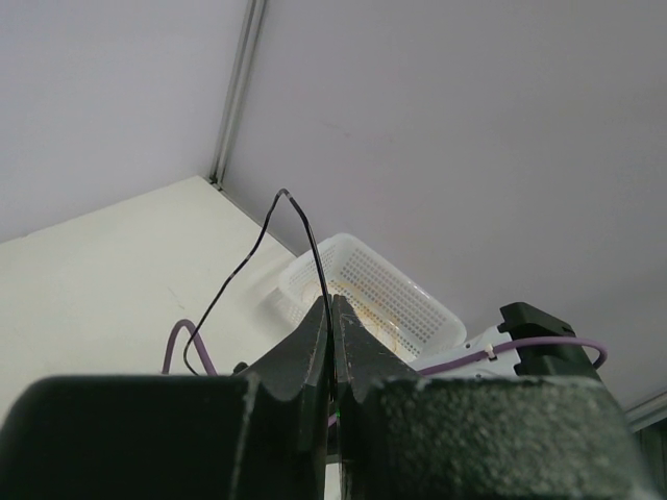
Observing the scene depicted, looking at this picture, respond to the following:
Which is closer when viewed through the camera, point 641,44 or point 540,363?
point 540,363

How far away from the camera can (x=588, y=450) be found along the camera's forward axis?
0.097 feet

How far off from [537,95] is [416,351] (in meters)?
0.548

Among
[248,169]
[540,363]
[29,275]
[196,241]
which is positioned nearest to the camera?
[540,363]

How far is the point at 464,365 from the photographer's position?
1.333ft

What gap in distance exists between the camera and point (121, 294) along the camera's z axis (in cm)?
72.5

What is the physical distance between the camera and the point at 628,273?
67.1 centimetres

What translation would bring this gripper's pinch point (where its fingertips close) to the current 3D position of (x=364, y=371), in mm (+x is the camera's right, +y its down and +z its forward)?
(7, 5, -70)

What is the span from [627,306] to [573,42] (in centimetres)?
43.9

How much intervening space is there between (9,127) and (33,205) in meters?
0.160

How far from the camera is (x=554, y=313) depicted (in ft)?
2.515

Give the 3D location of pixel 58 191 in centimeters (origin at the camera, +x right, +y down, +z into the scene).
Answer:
(-50.1, -11.8, 73.2)

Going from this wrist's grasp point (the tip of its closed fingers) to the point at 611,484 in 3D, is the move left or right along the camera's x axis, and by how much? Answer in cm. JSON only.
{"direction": "right", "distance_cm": 2.1}

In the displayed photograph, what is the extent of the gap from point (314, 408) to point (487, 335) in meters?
0.394

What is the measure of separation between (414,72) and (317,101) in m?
0.217

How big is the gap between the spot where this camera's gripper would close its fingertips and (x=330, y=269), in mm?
792

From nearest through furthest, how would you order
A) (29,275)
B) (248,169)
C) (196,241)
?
(29,275) < (196,241) < (248,169)

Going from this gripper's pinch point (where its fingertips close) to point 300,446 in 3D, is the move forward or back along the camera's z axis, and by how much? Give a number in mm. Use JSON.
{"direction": "back", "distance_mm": 96}

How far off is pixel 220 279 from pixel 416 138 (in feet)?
1.555

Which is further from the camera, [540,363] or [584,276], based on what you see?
[584,276]

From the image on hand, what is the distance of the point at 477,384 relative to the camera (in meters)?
0.033

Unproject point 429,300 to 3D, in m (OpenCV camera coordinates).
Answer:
(0.201, 0.094, 0.878)

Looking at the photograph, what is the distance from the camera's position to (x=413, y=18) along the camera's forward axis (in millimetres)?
677

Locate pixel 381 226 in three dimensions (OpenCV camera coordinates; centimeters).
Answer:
(9.9, -6.5, 88.8)

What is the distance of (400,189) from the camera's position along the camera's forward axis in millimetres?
826

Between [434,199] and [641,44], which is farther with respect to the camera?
[434,199]

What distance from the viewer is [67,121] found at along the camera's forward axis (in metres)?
0.659
